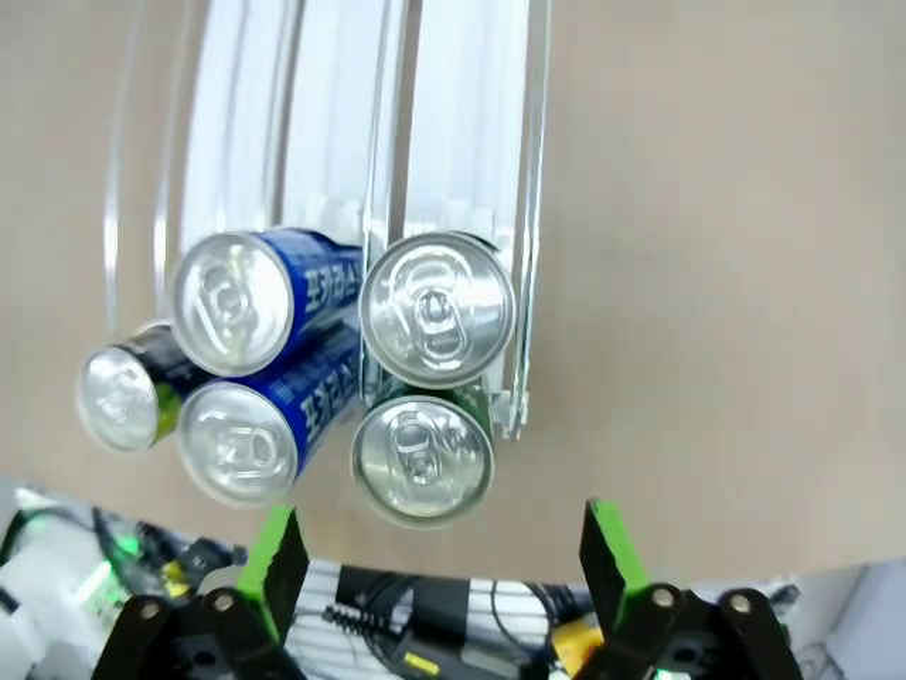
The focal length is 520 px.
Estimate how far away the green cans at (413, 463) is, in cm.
18.7
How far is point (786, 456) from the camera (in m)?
0.32
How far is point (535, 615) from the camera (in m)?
0.52
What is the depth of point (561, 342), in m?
0.31
